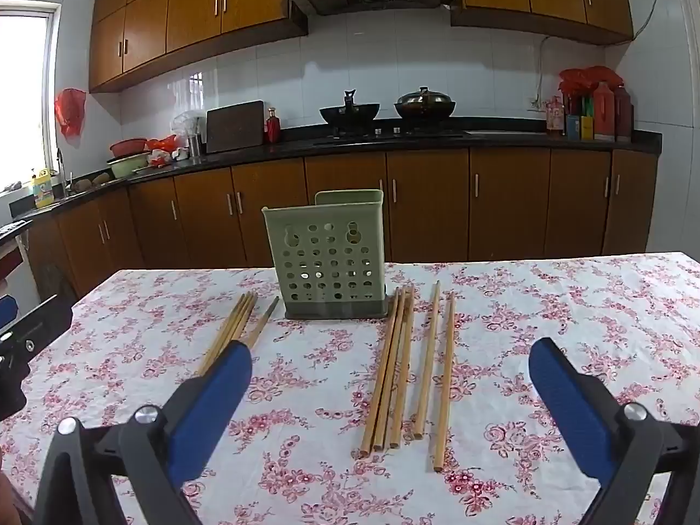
**Question:** Planning a pinch grasp: is the pale green perforated utensil holder narrower than the 300 millimeters finger gap? (yes/no)
**Answer:** yes

**Question:** How far into the scene is the cloth at 313,523, counting from the camera?
**Answer:** Its depth is about 161 millimeters.

